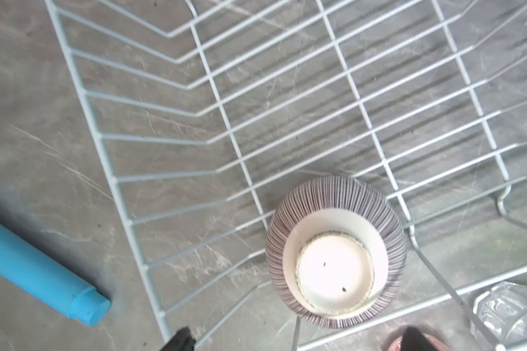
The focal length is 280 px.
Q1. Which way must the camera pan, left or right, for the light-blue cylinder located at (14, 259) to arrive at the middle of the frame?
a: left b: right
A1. a

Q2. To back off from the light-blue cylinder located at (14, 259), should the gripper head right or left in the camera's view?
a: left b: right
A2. b

